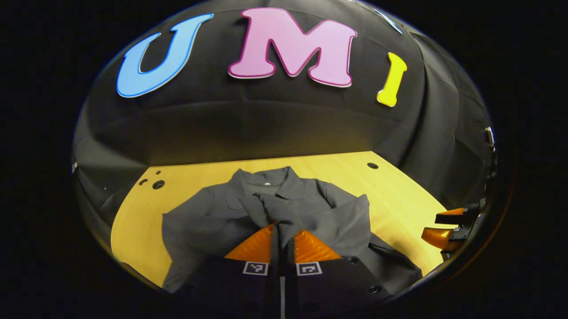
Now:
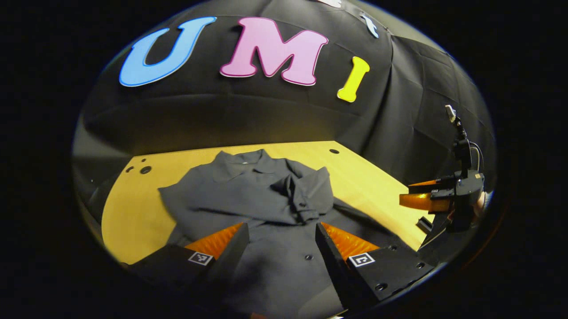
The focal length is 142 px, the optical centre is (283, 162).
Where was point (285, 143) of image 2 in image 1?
[316, 155]
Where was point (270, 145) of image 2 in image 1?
[299, 158]
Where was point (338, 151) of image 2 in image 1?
[377, 166]
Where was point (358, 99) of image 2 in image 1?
[398, 104]
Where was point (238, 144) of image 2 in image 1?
[262, 157]
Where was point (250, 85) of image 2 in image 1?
[269, 88]
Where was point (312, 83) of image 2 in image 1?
[348, 84]
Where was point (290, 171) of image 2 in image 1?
[321, 196]
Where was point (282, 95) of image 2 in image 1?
[311, 99]
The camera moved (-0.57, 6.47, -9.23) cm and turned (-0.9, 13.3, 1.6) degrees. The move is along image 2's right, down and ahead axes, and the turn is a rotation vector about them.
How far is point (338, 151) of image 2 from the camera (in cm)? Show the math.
Match in image 1: (377, 166)
Lens distortion: too large to triangulate
Depth by eye ≈ 70.7 cm
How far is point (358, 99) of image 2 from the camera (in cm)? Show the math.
Match in image 1: (398, 104)
Lens distortion: too large to triangulate
Depth by eye ≈ 65.0 cm
